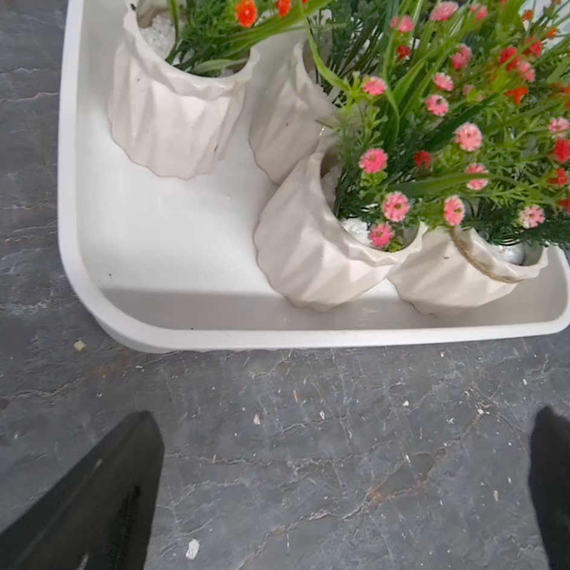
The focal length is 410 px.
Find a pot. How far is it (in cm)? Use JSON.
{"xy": [174, 112], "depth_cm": 25.2}
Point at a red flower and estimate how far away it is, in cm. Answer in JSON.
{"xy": [246, 9], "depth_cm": 19.8}
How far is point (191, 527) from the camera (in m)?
0.227
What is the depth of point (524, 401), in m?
0.362
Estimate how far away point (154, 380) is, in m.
0.251
